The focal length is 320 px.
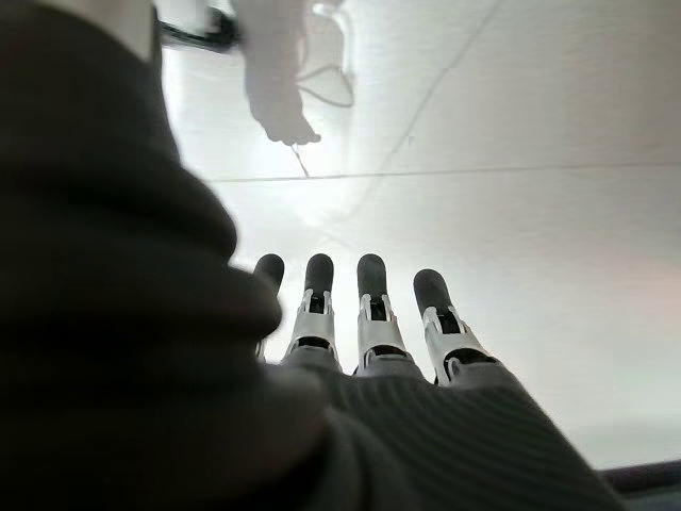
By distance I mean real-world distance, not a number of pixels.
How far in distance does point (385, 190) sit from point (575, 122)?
15.3 cm

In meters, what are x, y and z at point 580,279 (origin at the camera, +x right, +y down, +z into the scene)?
(0.257, 0.020, 0.305)

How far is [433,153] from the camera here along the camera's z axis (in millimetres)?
260

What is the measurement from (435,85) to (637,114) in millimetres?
160

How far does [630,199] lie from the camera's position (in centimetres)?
26.8

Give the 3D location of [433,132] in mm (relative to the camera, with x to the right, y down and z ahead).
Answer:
(95, -101, 253)

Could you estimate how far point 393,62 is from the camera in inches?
9.15

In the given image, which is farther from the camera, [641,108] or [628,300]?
[628,300]

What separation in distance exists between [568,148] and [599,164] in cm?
3.2

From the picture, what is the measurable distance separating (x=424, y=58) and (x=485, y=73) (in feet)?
0.158

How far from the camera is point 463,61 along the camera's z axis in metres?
0.232

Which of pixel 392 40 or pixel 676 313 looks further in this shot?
pixel 676 313

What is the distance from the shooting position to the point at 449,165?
0.263m

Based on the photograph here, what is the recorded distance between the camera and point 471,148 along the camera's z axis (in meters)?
0.258

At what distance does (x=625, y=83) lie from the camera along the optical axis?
0.751 ft

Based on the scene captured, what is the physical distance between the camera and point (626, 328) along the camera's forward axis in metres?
0.327

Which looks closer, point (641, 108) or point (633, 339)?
point (641, 108)

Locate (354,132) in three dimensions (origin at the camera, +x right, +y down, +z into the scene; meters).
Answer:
(0.032, -0.101, 0.253)

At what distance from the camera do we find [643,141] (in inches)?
9.68

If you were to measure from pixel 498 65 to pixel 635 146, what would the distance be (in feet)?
0.439

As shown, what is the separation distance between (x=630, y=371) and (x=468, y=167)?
0.316 m
